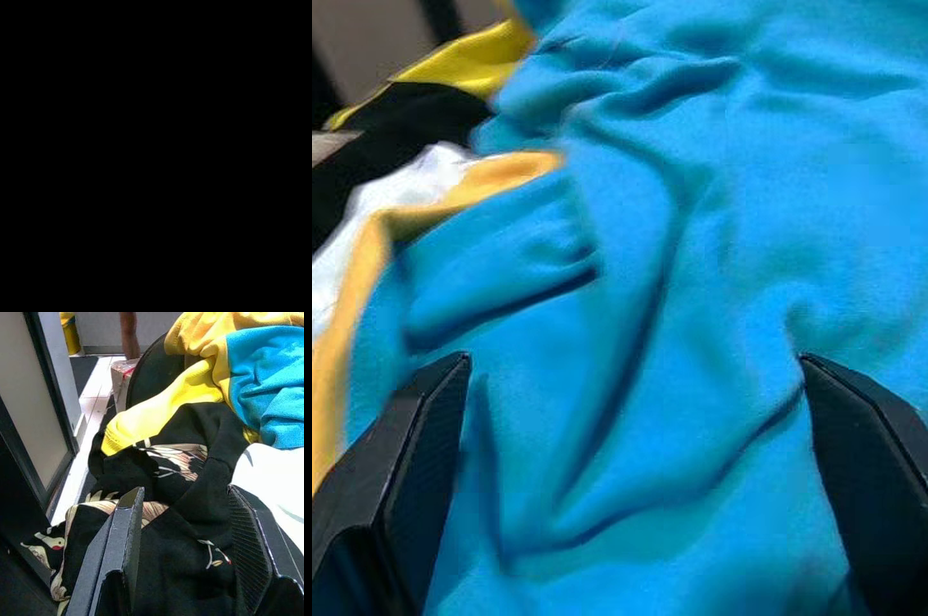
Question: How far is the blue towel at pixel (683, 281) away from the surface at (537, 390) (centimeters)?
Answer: 4.0 cm

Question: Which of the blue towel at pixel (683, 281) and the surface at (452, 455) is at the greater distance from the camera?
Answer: The blue towel at pixel (683, 281)

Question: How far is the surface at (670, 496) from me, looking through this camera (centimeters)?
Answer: 9.5 cm

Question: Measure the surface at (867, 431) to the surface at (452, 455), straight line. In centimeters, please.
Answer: 6.8 cm

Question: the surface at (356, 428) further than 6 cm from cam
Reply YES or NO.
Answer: YES

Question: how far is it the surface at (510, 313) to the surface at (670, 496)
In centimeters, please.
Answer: 5.6 cm

